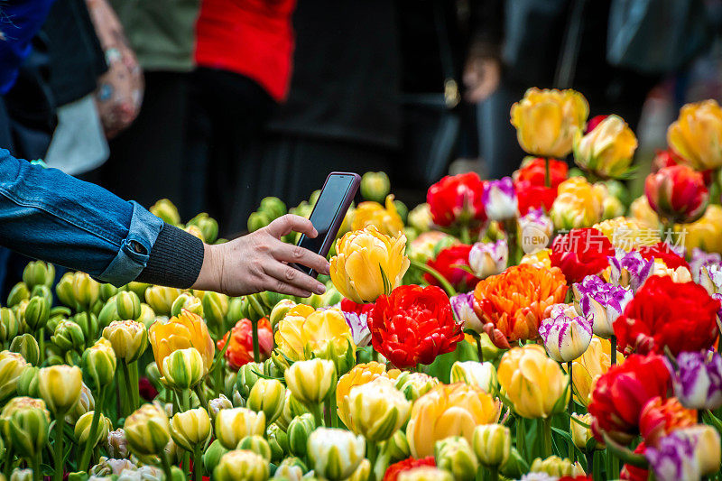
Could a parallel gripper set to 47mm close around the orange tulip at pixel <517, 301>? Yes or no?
no
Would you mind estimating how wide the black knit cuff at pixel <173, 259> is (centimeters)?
My estimate is 7.3cm.
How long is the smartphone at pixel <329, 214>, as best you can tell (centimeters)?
Roughly 13.7cm.
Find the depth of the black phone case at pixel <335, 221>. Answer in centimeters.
152.9cm or so.
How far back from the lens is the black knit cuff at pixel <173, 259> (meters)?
1.460m from the camera.
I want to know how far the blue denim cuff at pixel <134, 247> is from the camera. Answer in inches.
Maybe 56.8in.
